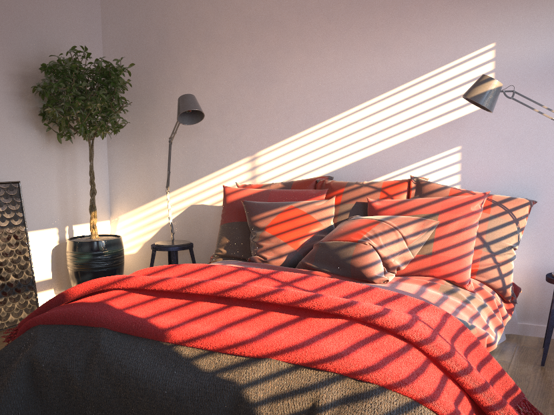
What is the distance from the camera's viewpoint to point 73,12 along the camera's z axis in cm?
495

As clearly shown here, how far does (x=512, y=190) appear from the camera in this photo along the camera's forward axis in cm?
375

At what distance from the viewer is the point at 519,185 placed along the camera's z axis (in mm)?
3735

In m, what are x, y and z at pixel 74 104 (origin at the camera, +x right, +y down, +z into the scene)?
(-1.44, -0.73, 4.25)

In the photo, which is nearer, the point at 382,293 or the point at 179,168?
the point at 382,293

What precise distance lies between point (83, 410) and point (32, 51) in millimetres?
3182

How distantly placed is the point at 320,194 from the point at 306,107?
78 centimetres

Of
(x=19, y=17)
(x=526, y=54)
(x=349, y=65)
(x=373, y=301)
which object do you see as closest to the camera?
(x=373, y=301)

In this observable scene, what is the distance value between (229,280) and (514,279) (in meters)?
2.04

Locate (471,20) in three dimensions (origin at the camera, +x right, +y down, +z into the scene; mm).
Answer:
(1243, -1195, 3795)

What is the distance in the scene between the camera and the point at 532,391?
2.87 meters

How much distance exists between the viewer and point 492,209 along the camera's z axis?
11.5 feet

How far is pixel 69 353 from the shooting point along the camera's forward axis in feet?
8.00

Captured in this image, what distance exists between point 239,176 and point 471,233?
203cm

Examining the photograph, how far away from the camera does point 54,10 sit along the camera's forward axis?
4.78 m

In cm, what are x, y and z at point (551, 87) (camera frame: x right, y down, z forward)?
(168, -73, 361)

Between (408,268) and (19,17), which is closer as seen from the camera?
(408,268)

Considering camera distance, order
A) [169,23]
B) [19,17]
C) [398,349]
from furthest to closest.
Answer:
[169,23], [19,17], [398,349]

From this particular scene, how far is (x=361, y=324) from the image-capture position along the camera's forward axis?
218 cm

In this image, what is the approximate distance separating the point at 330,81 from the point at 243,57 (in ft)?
2.48

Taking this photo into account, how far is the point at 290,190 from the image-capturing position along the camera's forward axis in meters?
4.01

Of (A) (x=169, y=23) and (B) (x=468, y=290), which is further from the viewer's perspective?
(A) (x=169, y=23)

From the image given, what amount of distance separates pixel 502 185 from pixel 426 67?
925 millimetres
